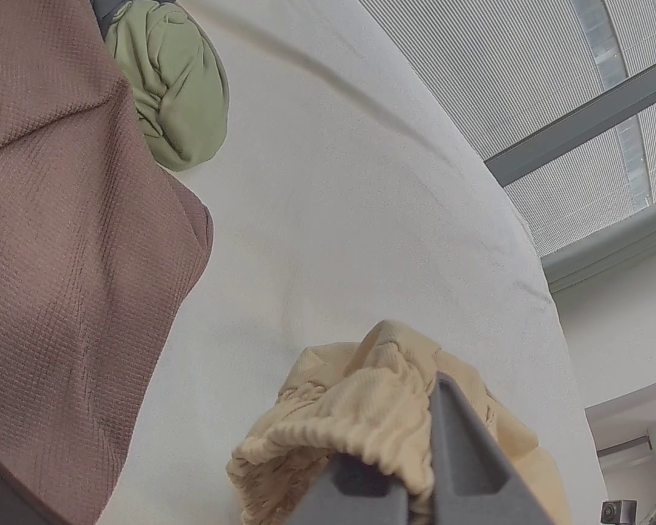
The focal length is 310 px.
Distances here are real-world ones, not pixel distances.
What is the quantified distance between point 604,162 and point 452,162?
1082 mm

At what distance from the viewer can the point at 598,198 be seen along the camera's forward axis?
125.2cm

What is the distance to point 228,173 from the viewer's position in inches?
9.43

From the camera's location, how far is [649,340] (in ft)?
3.910

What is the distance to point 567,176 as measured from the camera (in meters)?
1.190

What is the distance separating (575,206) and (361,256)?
1.641 m

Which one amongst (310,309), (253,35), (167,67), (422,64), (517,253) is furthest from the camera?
(422,64)

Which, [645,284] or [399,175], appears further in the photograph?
[645,284]

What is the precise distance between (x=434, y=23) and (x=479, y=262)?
0.936 metres

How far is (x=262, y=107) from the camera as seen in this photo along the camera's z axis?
28.9cm

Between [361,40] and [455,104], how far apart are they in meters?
0.748

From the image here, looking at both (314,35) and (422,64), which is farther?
(422,64)

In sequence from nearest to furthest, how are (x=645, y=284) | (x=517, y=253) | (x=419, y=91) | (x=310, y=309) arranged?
(x=310, y=309)
(x=419, y=91)
(x=517, y=253)
(x=645, y=284)

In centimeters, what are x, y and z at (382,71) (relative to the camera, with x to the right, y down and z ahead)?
(10.3, -41.5, 60.4)

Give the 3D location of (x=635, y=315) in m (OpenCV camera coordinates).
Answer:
(1.752, 0.399, 1.293)

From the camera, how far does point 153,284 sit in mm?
162

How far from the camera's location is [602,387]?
1330 millimetres

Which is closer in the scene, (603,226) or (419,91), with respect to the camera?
(419,91)

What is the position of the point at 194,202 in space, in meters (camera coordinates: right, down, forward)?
(-0.085, -0.035, 0.196)

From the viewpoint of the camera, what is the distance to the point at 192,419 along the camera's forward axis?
0.165m

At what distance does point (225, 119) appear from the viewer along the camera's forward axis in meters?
0.226

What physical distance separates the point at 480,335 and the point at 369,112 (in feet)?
1.297

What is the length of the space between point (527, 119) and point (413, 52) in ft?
1.991
